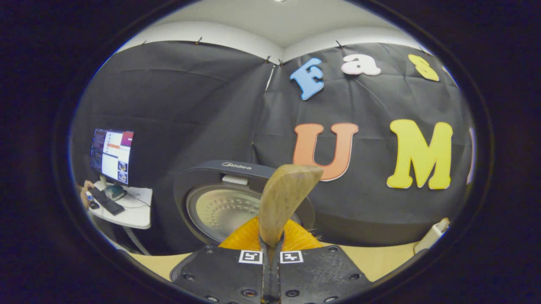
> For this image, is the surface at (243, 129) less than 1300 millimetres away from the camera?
yep
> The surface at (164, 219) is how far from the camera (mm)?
Depth: 820 millimetres.
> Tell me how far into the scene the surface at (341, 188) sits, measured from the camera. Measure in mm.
Close to 539 millimetres.
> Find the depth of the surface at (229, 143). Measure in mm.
The camera is 863 millimetres from the surface at (229, 143).
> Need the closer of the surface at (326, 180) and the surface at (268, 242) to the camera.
the surface at (268, 242)
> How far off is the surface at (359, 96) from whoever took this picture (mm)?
Its depth is about 511 millimetres.
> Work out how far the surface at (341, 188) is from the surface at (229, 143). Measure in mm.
I'd say 711 millimetres.
